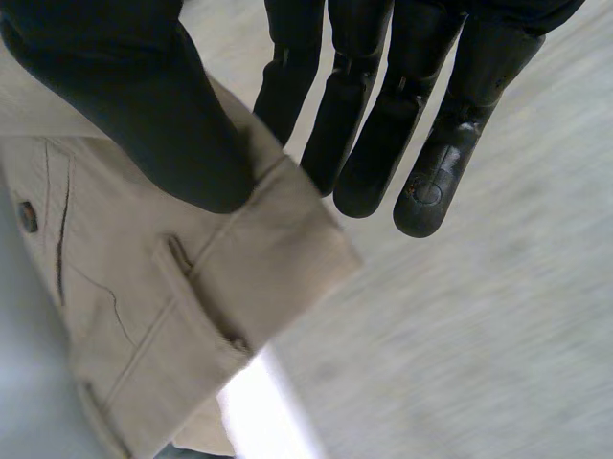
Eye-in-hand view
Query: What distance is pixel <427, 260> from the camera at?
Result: 54.5 centimeters.
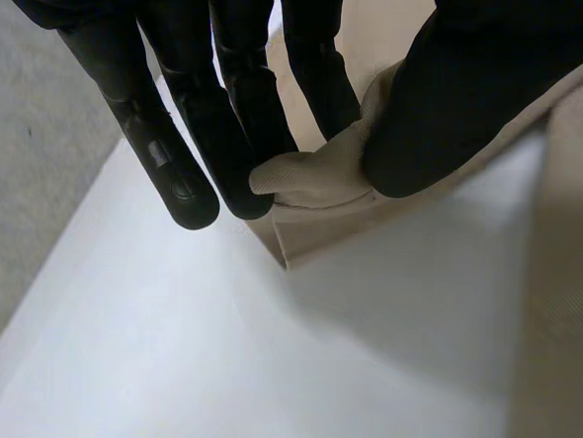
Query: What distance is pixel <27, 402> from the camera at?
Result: 36.1 centimeters.
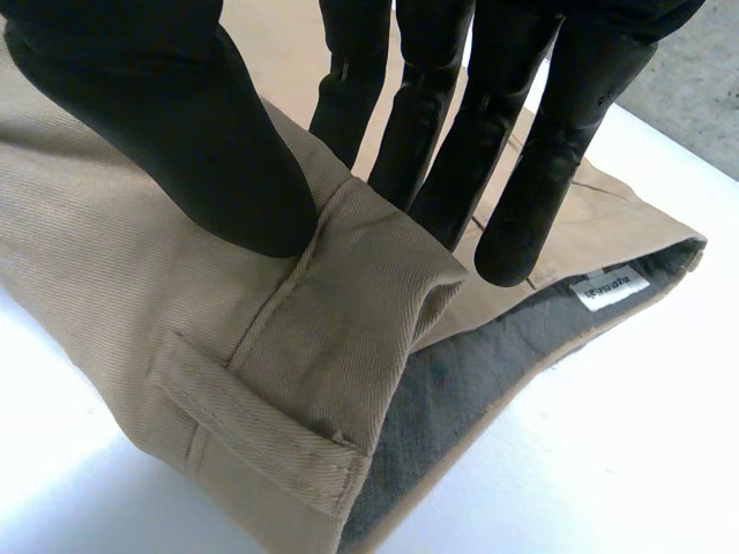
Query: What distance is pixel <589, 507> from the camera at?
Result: 15.1 centimeters.
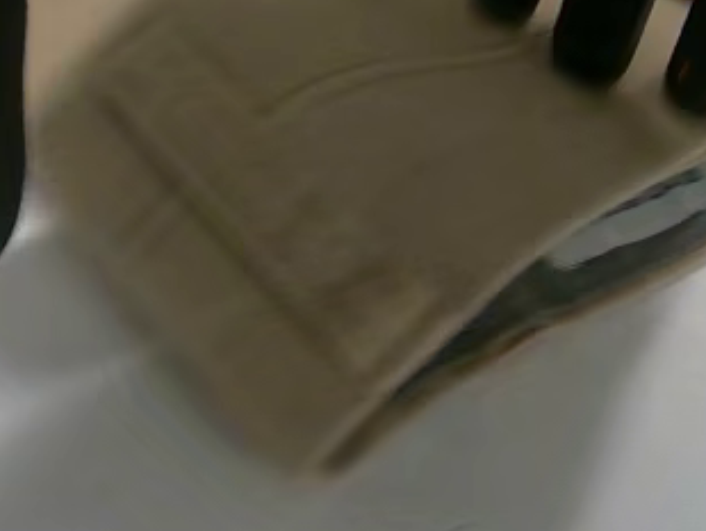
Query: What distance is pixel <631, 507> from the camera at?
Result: 13.7 centimeters.
